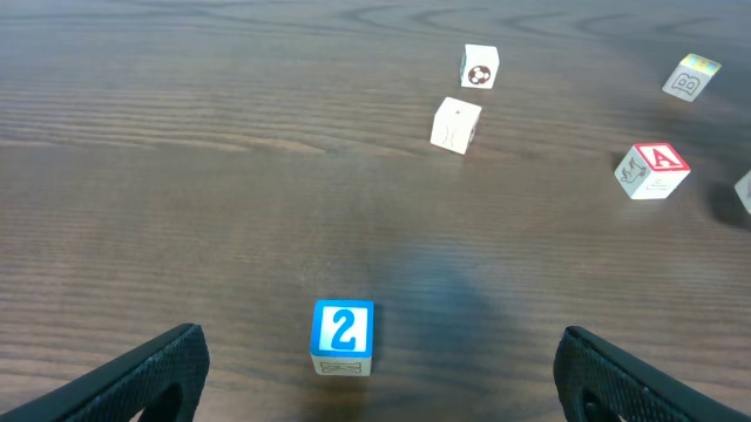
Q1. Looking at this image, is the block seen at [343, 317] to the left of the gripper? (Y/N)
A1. Y.

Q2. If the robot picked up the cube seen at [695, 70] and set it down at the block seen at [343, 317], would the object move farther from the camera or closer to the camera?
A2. Closer.

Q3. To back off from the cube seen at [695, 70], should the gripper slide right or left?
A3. Left.

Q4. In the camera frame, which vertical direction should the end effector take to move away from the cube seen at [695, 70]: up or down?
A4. Down.

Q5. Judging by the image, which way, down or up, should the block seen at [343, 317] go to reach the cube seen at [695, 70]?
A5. Up.

